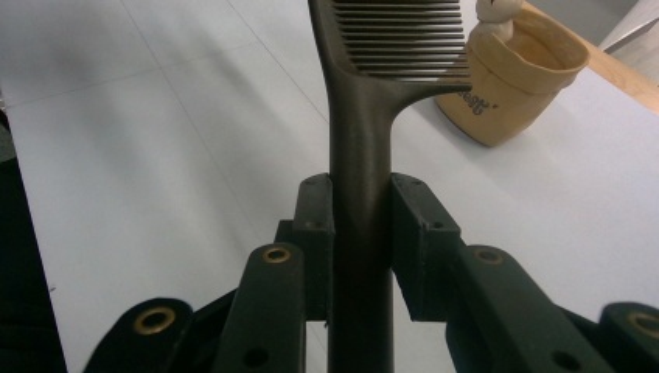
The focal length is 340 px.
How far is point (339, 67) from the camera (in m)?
0.087
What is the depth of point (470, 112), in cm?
26.2
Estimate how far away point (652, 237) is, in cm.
24.7
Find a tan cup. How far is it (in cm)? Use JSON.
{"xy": [524, 67], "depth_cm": 21.8}
